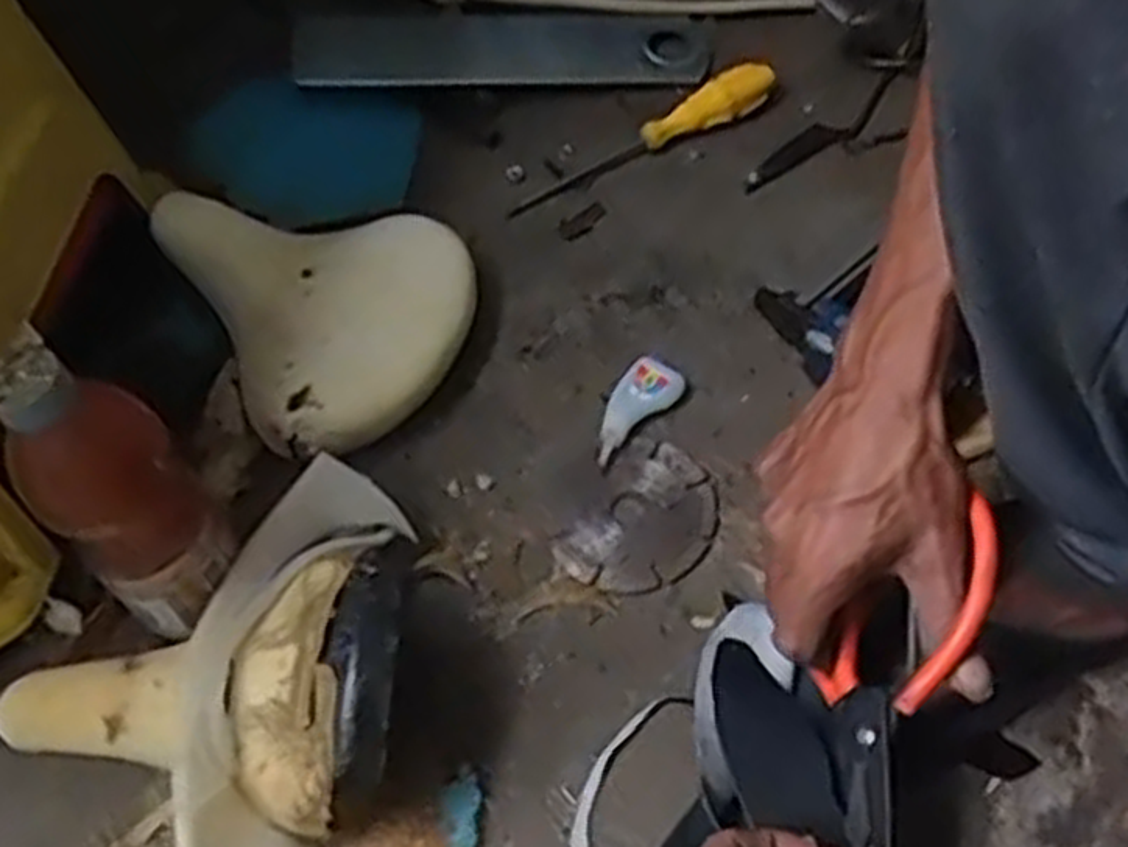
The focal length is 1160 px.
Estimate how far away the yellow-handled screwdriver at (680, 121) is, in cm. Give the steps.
Edge pixels: (509, 210), (776, 76)
Physical size parallel to the image plane ≈ 21.1 cm
Size in the image = √((776 - 509)² + (210 - 76)²) = 299 px
Distance from the camera = focal length · physical size / size in the image = 1160 · 21.1 / 299 = 81.9 cm
